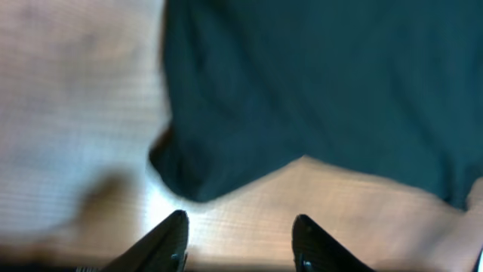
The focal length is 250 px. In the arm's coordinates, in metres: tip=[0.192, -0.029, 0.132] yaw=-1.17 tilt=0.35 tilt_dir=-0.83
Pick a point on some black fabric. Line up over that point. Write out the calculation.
Black fabric: pixel (339, 81)
Going straight down, the gripper lands at: (191, 122)
Offset right in the image ≈ 0.159 m
Offset up in the image ≈ 0.032 m
Image right, in the arm's axes = (cos(yaw), sin(yaw)) = (cos(-1.17), sin(-1.17)) = (0.390, -0.921)
Image up, in the arm's axes = (-sin(yaw), cos(yaw)) = (0.921, 0.390)
Move = offset right * image right + offset up * image up = 0.159 * (0.390, -0.921) + 0.032 * (0.921, 0.390) = (0.091, -0.134) m
Target = tip + move = (0.192, -0.029) + (0.091, -0.134) = (0.283, -0.163) m
Distance to move = sqrt(0.091^2 + (-0.134)^2) = 0.162 m
Lined up already (within 0.02 m)? 0.162 >= 0.02, so no
